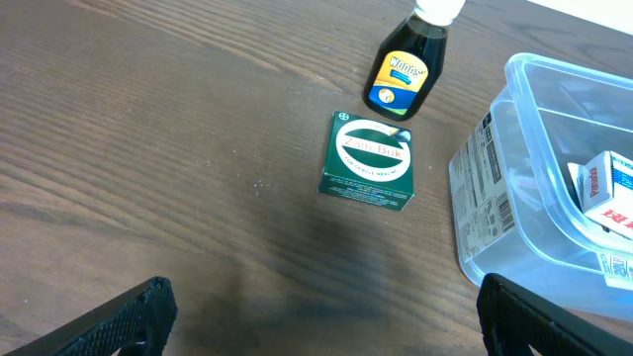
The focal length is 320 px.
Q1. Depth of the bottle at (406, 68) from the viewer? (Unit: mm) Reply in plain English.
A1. The camera is separated from the bottle at (406, 68) by 250 millimeters.

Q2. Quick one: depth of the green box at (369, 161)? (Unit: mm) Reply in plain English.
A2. From the viewpoint of this photo, the green box at (369, 161) is 227 millimeters away.

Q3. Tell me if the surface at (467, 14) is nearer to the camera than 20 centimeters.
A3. No.

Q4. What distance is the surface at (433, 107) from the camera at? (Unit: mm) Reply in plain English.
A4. Relative to the camera, the surface at (433, 107) sits at a depth of 311 millimeters.

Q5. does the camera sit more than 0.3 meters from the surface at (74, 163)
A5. No.

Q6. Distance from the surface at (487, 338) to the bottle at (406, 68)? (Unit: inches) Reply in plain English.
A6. The estimated distance from the surface at (487, 338) to the bottle at (406, 68) is 8.4 inches.

